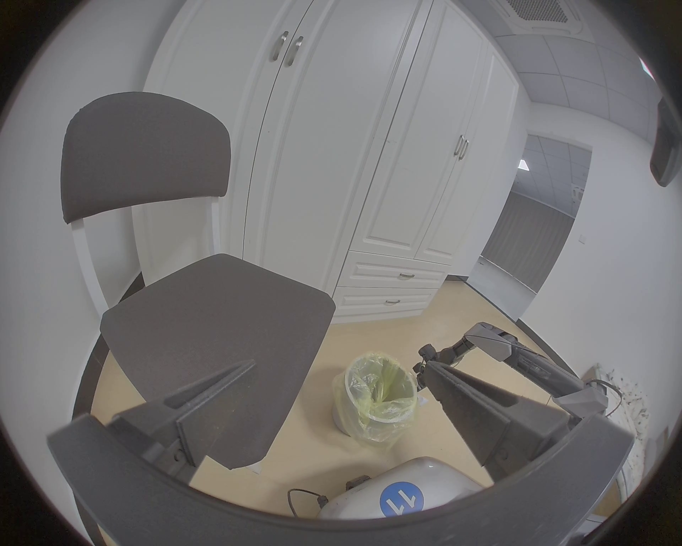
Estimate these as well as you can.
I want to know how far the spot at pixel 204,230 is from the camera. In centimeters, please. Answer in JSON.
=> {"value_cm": 49.5}
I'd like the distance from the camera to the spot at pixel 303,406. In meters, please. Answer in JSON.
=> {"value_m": 0.566}
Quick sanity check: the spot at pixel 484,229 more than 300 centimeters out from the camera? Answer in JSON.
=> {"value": false}
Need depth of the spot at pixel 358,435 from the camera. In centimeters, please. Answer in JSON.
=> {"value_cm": 37.5}
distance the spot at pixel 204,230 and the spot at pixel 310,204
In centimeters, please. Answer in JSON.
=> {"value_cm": 36.0}
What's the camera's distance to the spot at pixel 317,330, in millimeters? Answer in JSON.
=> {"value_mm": 339}
